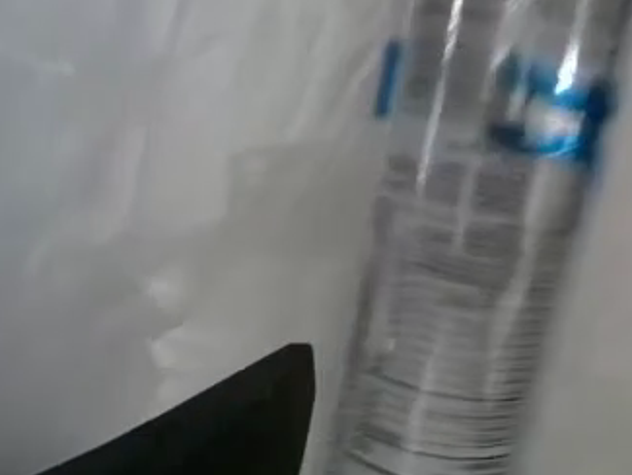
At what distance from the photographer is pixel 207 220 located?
195 mm

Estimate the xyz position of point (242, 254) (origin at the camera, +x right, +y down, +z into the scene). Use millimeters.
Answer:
(-21, 5, 197)

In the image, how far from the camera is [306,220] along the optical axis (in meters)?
0.193

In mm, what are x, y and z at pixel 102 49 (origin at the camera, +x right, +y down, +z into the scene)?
(-56, -51, 185)

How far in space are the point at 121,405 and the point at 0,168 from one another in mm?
78

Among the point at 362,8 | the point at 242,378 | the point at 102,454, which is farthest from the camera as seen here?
the point at 362,8

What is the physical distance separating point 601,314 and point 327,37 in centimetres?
12.0

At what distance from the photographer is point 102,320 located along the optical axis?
20.3 cm

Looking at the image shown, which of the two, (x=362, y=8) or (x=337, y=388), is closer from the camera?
(x=362, y=8)

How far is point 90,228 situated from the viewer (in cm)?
19.7

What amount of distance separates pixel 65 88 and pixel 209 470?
0.476 ft

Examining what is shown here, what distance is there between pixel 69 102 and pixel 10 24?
0.023 m

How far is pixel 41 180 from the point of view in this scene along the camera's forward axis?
19.4 cm

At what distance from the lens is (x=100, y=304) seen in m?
0.202

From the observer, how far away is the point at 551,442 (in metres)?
0.201

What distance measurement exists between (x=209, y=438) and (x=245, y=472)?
0.036 feet

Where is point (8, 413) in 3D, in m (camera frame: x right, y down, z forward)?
(-0.092, 0.054, 0.211)

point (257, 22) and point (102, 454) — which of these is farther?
point (257, 22)

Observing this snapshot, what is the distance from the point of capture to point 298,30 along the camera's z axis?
0.181 metres

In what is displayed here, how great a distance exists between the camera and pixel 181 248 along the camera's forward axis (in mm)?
197

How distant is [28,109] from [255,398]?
13.9 cm

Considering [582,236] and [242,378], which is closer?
[242,378]

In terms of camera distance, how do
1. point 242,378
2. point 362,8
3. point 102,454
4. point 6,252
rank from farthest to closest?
point 6,252
point 362,8
point 242,378
point 102,454
